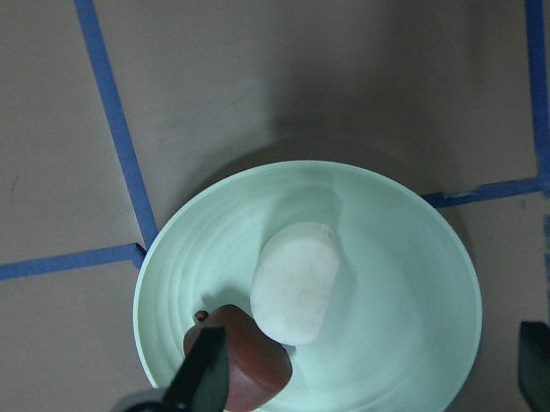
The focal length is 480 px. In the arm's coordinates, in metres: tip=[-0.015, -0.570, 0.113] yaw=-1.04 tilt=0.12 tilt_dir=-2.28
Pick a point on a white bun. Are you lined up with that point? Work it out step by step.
White bun: pixel (297, 283)
Going straight down, the gripper lands at: (346, 216)
Gap right in the picture ~ -0.029 m
Gap up in the picture ~ -0.025 m
Picture right, in the arm's axes = (cos(yaw), sin(yaw)) = (cos(-1.04), sin(-1.04)) = (0.506, -0.862)
Picture up, in the arm's axes = (-sin(yaw), cos(yaw)) = (0.862, 0.506)
Move = gap right * picture right + gap up * picture up = -0.029 * (0.506, -0.862) + (-0.025) * (0.862, 0.506) = (-0.036, 0.012) m
Goal = tip + move = (-0.015, -0.570) + (-0.036, 0.012) = (-0.051, -0.558) m
Length of the move = sqrt((-0.036)**2 + 0.012**2) = 0.038 m
Lined up (within 0.02 m)? 0.038 >= 0.02, so no
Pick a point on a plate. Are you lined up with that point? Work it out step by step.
Plate: pixel (412, 279)
Going straight down, the gripper lands at: (346, 216)
Gap right in the picture ~ 0.040 m
Gap up in the picture ~ -0.042 m
Picture right, in the arm's axes = (cos(yaw), sin(yaw)) = (cos(-1.04), sin(-1.04)) = (0.506, -0.862)
Picture up, in the arm's axes = (-sin(yaw), cos(yaw)) = (0.862, 0.506)
Move = gap right * picture right + gap up * picture up = 0.040 * (0.506, -0.862) + (-0.042) * (0.862, 0.506) = (-0.016, -0.056) m
Goal = tip + move = (-0.015, -0.570) + (-0.016, -0.056) = (-0.031, -0.626) m
Length of the move = sqrt((-0.016)**2 + (-0.056)**2) = 0.058 m
Lined up (within 0.02 m)? 0.058 >= 0.02, so no
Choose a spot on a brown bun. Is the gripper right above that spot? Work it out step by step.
Brown bun: pixel (242, 366)
Going straight down, the gripper lands at: (346, 216)
Gap right in the picture ~ -0.061 m
Gap up in the picture ~ -0.073 m
Picture right, in the arm's axes = (cos(yaw), sin(yaw)) = (cos(-1.04), sin(-1.04)) = (0.506, -0.862)
Picture up, in the arm's axes = (-sin(yaw), cos(yaw)) = (0.862, 0.506)
Move = gap right * picture right + gap up * picture up = -0.061 * (0.506, -0.862) + (-0.073) * (0.862, 0.506) = (-0.094, 0.016) m
Goal = tip + move = (-0.015, -0.570) + (-0.094, 0.016) = (-0.109, -0.554) m
Length of the move = sqrt((-0.094)**2 + 0.016**2) = 0.095 m
Lined up (within 0.02 m)? 0.095 >= 0.02, so no
